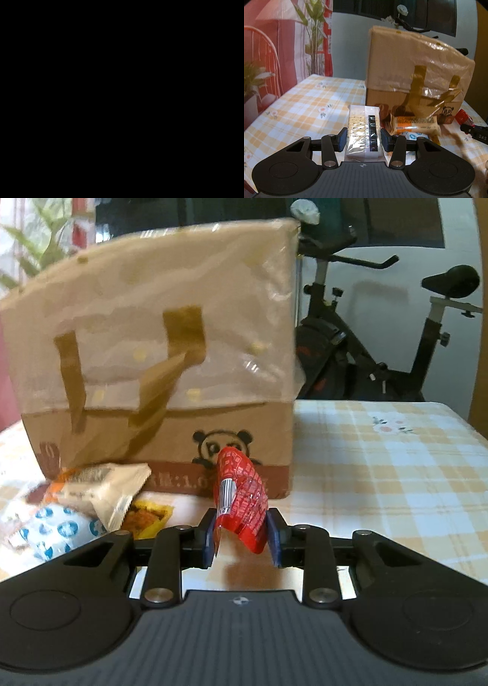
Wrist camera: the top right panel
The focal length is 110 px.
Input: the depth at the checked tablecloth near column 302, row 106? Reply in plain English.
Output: The camera is separated from the checked tablecloth near column 302, row 106 by 31.8 cm.
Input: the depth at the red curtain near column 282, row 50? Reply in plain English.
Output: The camera is separated from the red curtain near column 282, row 50 by 34.3 cm.
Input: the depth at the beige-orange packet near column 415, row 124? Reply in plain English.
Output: The camera is separated from the beige-orange packet near column 415, row 124 by 22.7 cm.
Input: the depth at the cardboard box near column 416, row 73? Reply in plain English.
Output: The camera is separated from the cardboard box near column 416, row 73 by 21.6 cm.
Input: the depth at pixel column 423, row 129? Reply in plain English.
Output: The camera is separated from pixel column 423, row 129 by 21.5 cm.
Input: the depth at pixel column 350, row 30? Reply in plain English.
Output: The camera is separated from pixel column 350, row 30 by 103.8 cm.
